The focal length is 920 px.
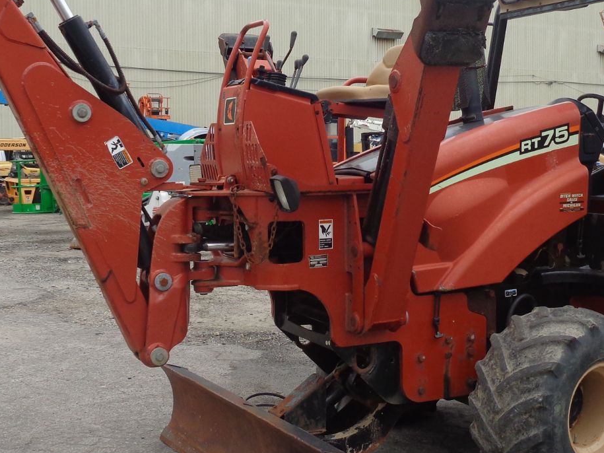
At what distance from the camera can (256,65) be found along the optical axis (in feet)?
13.9

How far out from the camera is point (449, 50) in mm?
3786

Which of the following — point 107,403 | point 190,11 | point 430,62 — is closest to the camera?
point 430,62

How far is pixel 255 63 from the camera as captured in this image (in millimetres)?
4119

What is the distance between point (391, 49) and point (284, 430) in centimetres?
207

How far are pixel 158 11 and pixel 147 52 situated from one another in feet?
4.97

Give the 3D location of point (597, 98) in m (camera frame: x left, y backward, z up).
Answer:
(-1.78, -5.48, 0.77)

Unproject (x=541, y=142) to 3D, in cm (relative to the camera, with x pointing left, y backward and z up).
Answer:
(-126, -478, 44)

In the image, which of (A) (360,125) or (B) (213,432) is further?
(A) (360,125)

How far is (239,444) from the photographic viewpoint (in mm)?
4620

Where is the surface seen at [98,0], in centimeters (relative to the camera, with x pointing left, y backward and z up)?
(703, -3187, 779)

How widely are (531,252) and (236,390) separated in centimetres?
282

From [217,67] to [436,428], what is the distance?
29.4m

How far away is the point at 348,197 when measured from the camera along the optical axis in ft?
14.3

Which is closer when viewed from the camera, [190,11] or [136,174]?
[136,174]

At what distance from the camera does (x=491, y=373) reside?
426 centimetres

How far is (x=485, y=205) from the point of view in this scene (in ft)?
15.0

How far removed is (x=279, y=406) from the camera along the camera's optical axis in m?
4.86

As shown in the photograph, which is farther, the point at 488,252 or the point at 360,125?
the point at 360,125

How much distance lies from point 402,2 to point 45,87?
1302 inches

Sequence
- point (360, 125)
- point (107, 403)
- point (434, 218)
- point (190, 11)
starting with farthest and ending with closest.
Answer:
point (190, 11) > point (360, 125) > point (107, 403) > point (434, 218)

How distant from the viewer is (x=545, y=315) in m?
4.41

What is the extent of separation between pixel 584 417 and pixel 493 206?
1.16m
